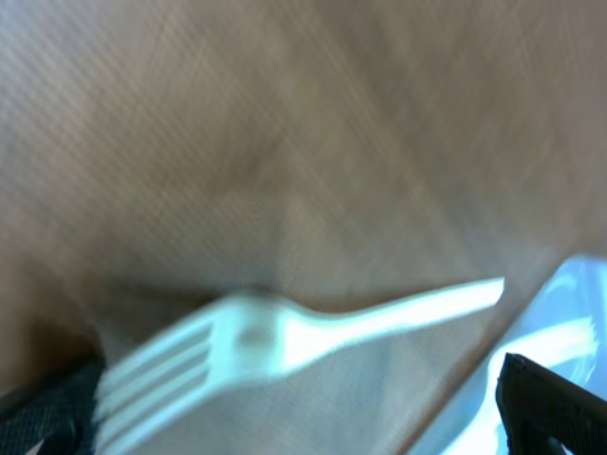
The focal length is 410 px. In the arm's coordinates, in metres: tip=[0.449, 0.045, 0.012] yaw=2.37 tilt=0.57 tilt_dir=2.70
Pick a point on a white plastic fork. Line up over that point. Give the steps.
White plastic fork: at (253, 336)
Where the gripper would land: (247, 321)
Gap right in the image ≈ 0.001 m
Gap up in the image ≈ -0.006 m
Image right, in the arm's axes = (cos(yaw), sin(yaw)) = (cos(2.37), sin(2.37)) = (-0.717, 0.697)
Image up, in the arm's axes = (-sin(yaw), cos(yaw)) = (-0.697, -0.717)
Move = gap right × image right + gap up × image up = 0.001 × (-0.717, 0.697) + (-0.006) × (-0.697, -0.717) = (0.003, 0.005) m
Goal = tip + move = (0.449, 0.045) + (0.003, 0.005) = (0.452, 0.050) m
Length of the move = √(0.003² + 0.005²) = 0.006 m
Lined up to begin with (within 0.02 m)? 0.006 < 0.02, so yes
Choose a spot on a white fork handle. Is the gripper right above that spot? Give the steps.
White fork handle: at (426, 309)
Where the gripper would land: (247, 321)
Gap right in the image ≈ 0.077 m
Gap up in the image ≈ -0.016 m (as if seen from straight overhead; perspective puts the point's pixel above the landing spot)
Image right, in the arm's axes = (cos(yaw), sin(yaw)) = (cos(2.37), sin(2.37)) = (-0.717, 0.697)
Image up, in the arm's axes = (-sin(yaw), cos(yaw)) = (-0.697, -0.717)
Move = gap right × image right + gap up × image up = 0.077 × (-0.717, 0.697) + (-0.016) × (-0.697, -0.717) = (-0.044, 0.065) m
Goal = tip + move = (0.449, 0.045) + (-0.044, 0.065) = (0.405, 0.110) m
Length of the move = √((-0.044)² + 0.065²) = 0.078 m
Lined up (within 0.02 m)? 0.078 ≥ 0.02, so no
